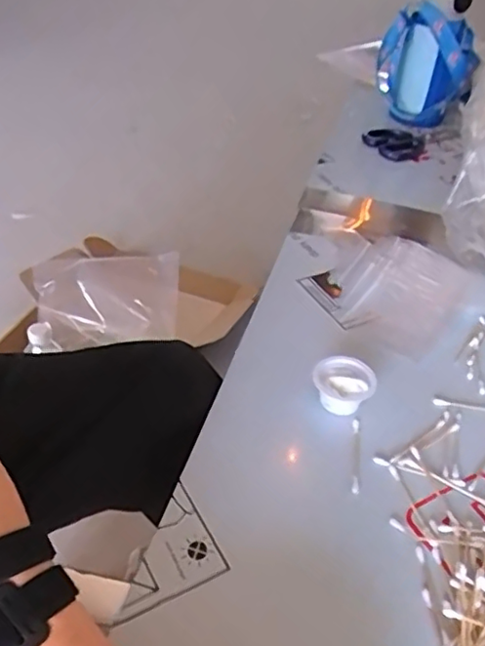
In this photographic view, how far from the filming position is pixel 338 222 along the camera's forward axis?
0.75m

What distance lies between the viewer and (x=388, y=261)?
2.155 feet

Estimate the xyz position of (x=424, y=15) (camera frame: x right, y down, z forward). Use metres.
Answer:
(0.276, -0.464, 0.932)

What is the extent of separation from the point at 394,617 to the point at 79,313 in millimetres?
896

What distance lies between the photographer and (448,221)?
682 mm

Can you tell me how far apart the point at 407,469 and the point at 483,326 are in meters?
0.22

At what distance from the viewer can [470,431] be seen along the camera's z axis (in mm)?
507

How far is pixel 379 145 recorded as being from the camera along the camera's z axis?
0.94m

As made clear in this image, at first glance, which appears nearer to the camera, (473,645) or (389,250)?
(473,645)

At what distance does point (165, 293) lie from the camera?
1.18 m

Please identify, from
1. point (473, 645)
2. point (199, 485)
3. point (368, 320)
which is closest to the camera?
point (473, 645)

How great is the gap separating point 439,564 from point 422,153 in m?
0.69

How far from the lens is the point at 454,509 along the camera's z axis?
446 mm

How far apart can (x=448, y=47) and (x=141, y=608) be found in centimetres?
92.6

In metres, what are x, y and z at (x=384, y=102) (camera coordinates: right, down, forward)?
(0.241, -0.369, 1.029)

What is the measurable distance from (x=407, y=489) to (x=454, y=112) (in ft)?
2.71

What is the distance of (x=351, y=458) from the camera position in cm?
48.4

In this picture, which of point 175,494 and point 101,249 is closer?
point 175,494

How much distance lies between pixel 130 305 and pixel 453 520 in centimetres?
80.2

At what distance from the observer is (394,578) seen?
0.40 metres

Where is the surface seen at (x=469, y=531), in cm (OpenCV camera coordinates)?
(16.9, 15.5, 42.4)

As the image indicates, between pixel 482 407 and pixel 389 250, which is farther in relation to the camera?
pixel 389 250

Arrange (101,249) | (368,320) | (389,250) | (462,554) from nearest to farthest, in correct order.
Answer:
(462,554) → (368,320) → (389,250) → (101,249)
